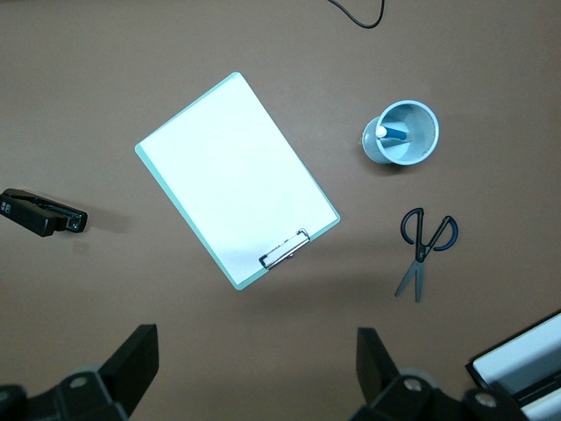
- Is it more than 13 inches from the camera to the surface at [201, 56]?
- Yes
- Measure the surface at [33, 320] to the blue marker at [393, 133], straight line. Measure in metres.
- 0.700 metres
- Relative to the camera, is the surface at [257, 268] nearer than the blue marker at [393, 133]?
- No
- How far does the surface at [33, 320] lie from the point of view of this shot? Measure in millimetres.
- 611 millimetres
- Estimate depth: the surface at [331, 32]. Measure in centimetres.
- 56.0 centimetres
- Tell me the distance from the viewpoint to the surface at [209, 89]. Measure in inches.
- 22.5 inches
